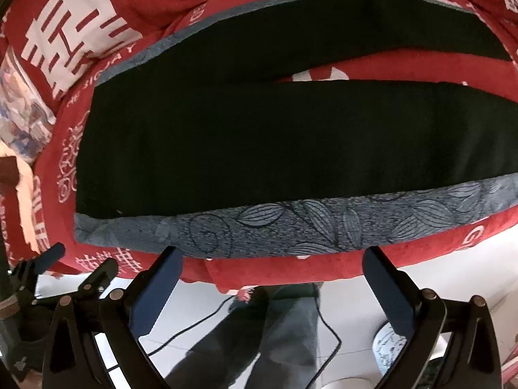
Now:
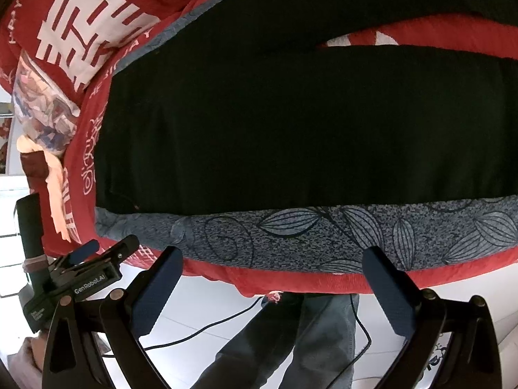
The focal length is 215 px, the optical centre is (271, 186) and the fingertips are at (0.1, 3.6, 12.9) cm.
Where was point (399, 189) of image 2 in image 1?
[345, 185]
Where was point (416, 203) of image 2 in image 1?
[359, 196]
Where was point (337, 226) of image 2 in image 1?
[299, 216]
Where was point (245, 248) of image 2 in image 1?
[225, 239]
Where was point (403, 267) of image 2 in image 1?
[354, 246]
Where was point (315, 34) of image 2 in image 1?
[282, 69]
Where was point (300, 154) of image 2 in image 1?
[269, 162]
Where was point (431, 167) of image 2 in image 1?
[369, 168]
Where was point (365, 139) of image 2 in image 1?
[318, 149]
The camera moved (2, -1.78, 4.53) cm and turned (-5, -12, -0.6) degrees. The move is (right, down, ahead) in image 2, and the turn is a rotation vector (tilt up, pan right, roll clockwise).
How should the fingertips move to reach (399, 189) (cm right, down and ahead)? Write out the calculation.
Same point in image 1: (345, 185)
Lens distortion: noticeable, but triangulation still works here
Without the rotation = (345, 185) rotated by (5, 12, 0.6) degrees = (401, 166)
Shift in y = 166 - 189 = -23 px
Pixels from centre = 166 - 186 = -20 px
Depth = (focal length × move down - pixels from centre × move ahead) / shift = (215 × (-1.78) - (-20) × 4.53) / (-23) = (-382.7 - (-90.6)) / (-23) = -292.1 / (-23) = 12.7 cm
Right of the camera ≈ 8.7 cm
Down from the camera ≈ 0.2 cm
Offset = (right, down, depth) - fingertips = (8.7, 0.2, 12.7) - (0.1, 3.6, 12.9) = (8.6, -3.4, -0.2) cm
Between the fingers? no
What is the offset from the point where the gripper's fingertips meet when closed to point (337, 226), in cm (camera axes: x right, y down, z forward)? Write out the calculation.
Same point in image 1: (299, 216)
Lens distortion: too large to triangulate
Depth ≈ 14.7 cm
Right of the camera ≈ 4.7 cm
Down from the camera ≈ 2.8 cm
Offset = (right, down, depth) - fingertips = (4.7, 2.8, 14.7) - (0.1, 3.6, 12.9) = (4.6, -0.8, 1.8) cm
Between the fingers? no
